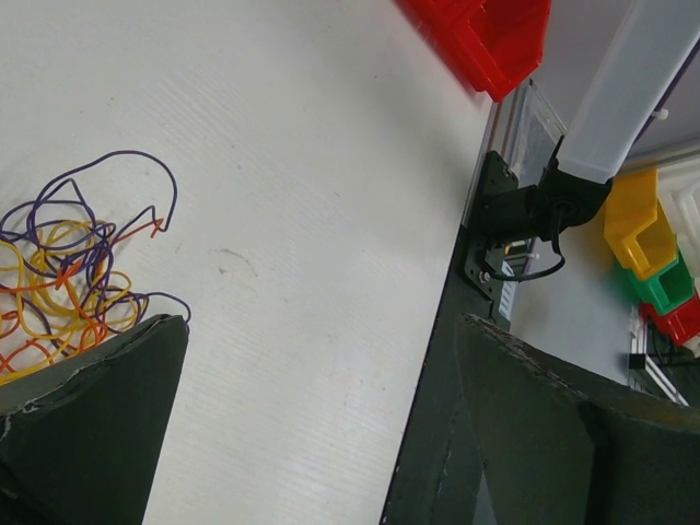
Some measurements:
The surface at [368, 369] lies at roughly 43 cm from the camera.
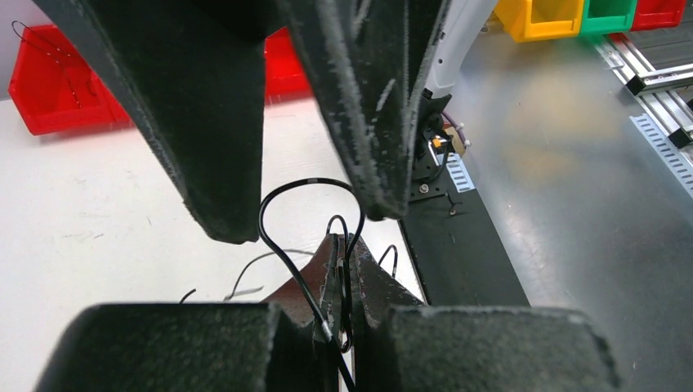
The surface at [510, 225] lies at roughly 52 cm from the camera.
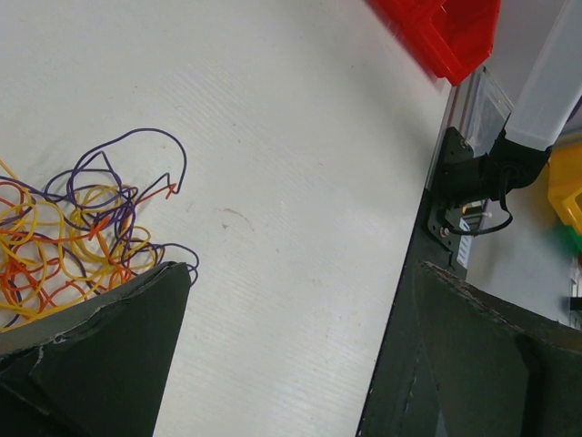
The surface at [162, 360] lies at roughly 13 cm from the camera.
